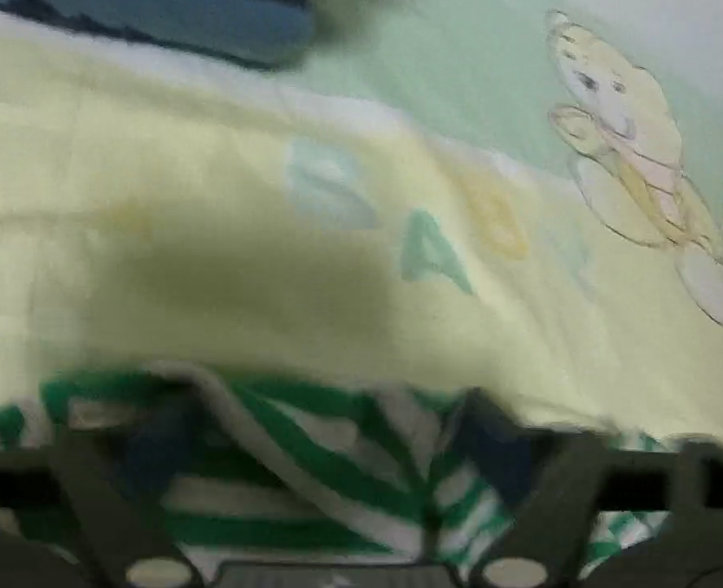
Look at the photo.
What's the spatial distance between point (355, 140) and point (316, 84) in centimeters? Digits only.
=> 3.4
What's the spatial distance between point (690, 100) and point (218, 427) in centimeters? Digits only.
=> 55.0
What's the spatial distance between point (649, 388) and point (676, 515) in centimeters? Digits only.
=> 22.7
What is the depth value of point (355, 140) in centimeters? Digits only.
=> 25.5
